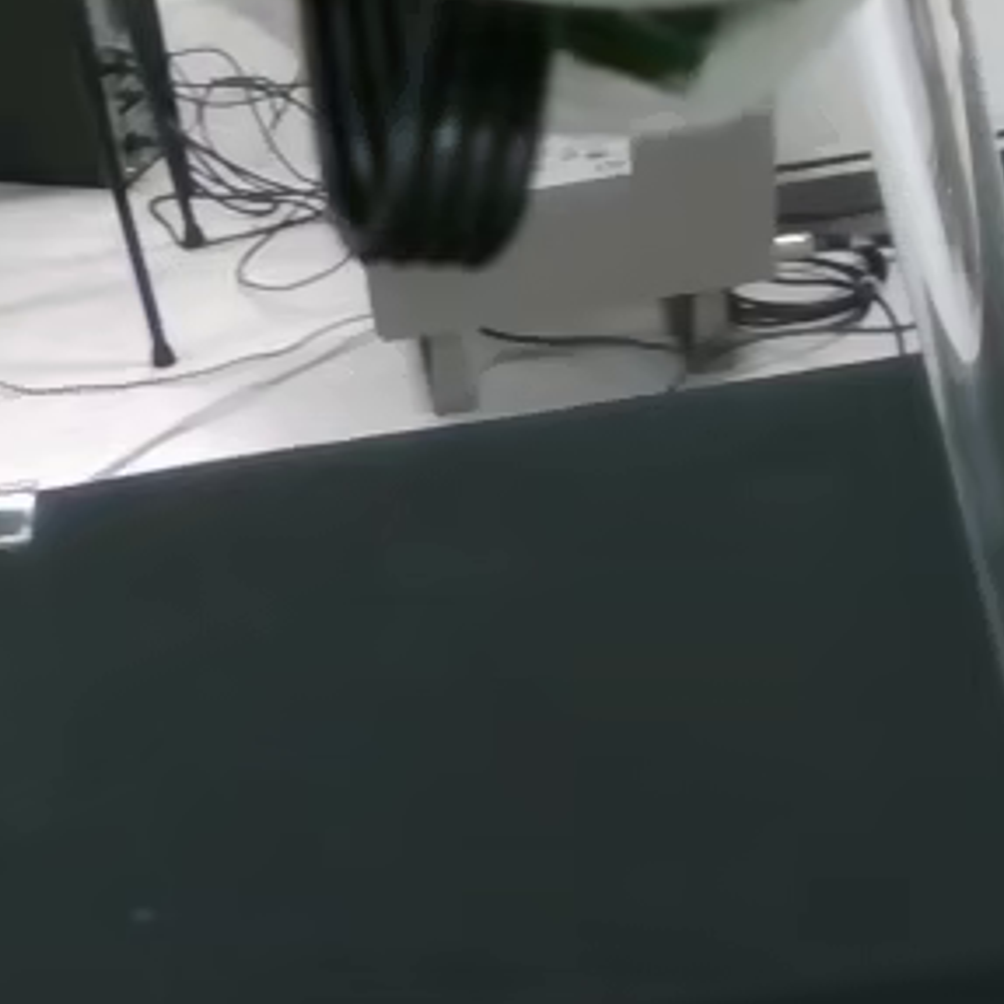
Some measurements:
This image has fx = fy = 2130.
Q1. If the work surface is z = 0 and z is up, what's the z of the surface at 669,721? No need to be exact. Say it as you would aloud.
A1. zero centimetres

